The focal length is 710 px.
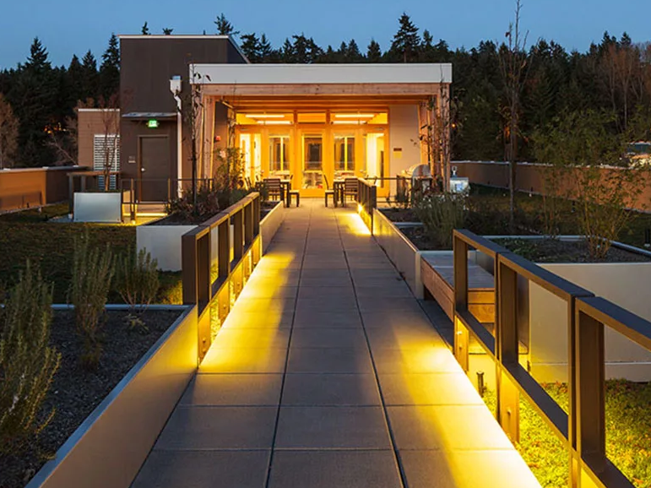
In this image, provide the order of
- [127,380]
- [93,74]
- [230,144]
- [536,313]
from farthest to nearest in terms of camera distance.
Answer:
[93,74] > [230,144] > [536,313] > [127,380]

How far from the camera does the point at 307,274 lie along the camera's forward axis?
8490 millimetres

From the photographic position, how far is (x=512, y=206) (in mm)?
8269

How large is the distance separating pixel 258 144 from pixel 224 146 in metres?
3.75

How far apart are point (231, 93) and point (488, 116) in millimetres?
28884

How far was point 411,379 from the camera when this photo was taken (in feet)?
14.9

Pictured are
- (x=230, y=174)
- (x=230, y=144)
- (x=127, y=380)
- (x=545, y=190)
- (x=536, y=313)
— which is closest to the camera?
(x=127, y=380)

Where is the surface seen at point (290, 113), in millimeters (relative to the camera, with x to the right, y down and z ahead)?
(-1069, -3936, 21218)

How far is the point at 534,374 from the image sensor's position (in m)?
4.61

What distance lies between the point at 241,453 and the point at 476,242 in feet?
5.95

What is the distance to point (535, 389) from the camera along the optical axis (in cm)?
312

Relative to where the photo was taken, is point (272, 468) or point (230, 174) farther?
point (230, 174)

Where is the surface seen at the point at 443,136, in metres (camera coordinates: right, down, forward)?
(2.58, -2.35, 15.42)

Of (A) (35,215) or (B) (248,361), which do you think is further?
(A) (35,215)

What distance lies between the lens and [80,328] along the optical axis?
166 inches

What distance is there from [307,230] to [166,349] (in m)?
9.82

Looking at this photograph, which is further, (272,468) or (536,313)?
(536,313)

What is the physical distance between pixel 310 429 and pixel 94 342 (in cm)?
137

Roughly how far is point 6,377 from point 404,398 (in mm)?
2283

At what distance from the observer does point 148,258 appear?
17.9ft

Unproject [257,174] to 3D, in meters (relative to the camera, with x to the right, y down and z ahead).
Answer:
(-2.18, -2.23, 22.50)

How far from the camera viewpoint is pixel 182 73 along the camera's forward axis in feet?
69.6

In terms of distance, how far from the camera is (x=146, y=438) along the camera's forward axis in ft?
11.1
